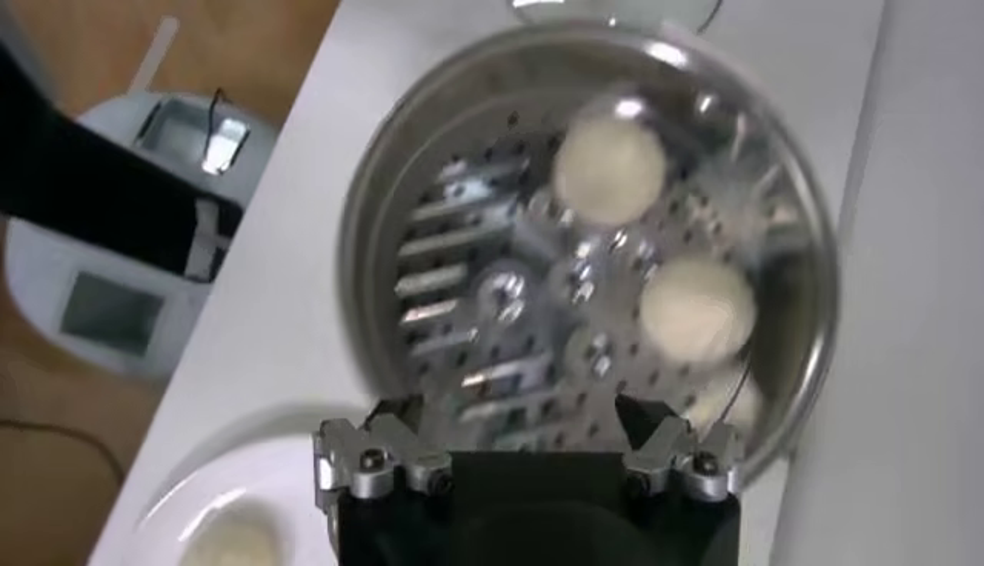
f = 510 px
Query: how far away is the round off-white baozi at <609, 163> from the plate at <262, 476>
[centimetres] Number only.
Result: 38.9
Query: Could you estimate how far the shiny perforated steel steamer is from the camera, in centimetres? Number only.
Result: 35.4
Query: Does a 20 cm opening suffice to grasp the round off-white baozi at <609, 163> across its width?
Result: yep
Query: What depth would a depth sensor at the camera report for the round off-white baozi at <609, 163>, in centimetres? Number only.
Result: 33.2
